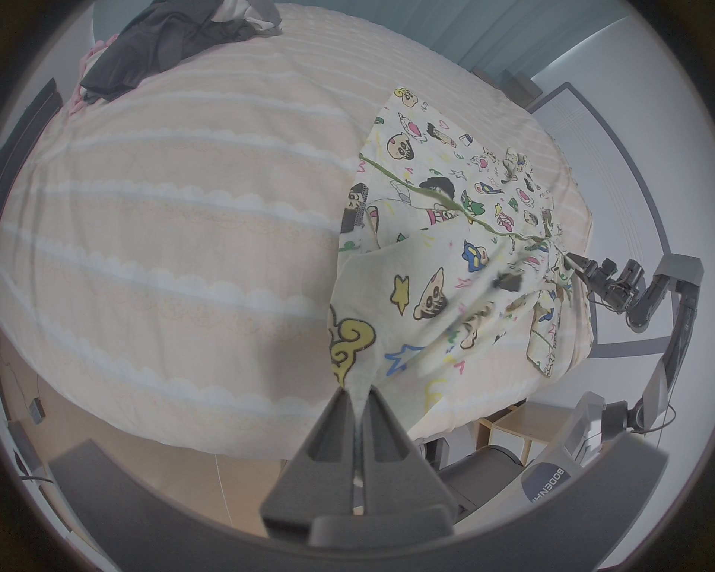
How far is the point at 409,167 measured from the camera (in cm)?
20.9

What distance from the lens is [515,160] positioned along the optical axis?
1.147 ft

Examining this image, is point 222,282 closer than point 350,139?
Yes

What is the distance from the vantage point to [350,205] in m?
0.172

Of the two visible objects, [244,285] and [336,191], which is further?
[336,191]

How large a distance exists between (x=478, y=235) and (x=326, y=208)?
0.191m

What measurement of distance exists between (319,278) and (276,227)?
0.184 ft

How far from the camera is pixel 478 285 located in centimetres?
18.8

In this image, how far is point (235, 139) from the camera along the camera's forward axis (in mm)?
147

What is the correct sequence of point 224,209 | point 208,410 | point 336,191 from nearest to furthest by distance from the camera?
point 208,410, point 224,209, point 336,191

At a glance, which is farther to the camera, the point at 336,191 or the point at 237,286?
the point at 336,191

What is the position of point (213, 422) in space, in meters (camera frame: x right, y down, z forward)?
(-0.110, 0.105, 0.107)

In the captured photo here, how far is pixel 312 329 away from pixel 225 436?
11.5 centimetres

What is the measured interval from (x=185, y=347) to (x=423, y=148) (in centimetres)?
35.0

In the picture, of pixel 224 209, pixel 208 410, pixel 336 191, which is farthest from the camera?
pixel 336 191

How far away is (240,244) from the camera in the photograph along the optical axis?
0.137 metres

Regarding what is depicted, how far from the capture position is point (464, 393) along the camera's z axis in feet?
0.611

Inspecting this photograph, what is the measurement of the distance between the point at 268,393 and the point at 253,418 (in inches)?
0.96

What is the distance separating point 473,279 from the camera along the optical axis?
19.1 centimetres

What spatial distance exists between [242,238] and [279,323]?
7.4cm

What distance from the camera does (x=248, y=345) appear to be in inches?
5.01

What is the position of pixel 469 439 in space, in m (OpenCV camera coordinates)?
(0.287, 0.396, 0.370)

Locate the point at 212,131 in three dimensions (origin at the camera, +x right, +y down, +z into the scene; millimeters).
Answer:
(-154, -165, 139)
